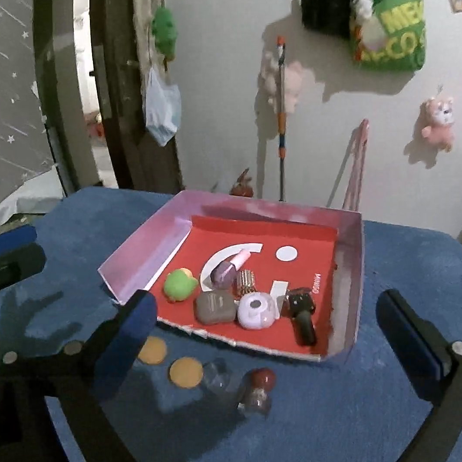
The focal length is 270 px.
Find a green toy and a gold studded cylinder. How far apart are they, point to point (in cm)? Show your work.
Green toy: pixel (179, 285), depth ≈ 32.8 cm
Gold studded cylinder: pixel (246, 279), depth ≈ 34.9 cm
Gap across the image ≈ 8.8 cm
Depth gap = 34.9 - 32.8 = 2.1 cm
Straight-line distance = sqrt(gap across the image^2 + depth gap^2) = sqrt(8.8^2 + 2.1^2) = 9.0 cm
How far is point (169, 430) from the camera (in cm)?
19.2
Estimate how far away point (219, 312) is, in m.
0.31
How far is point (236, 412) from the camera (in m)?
0.22
